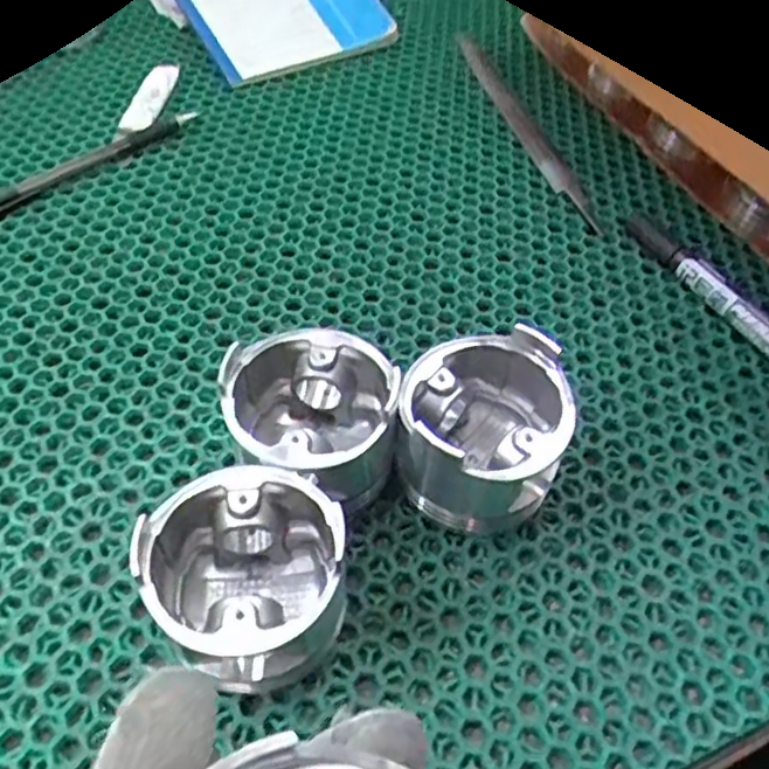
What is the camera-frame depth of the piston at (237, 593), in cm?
27.8
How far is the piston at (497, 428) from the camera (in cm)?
31.8
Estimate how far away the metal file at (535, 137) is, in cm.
51.1
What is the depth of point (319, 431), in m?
0.29
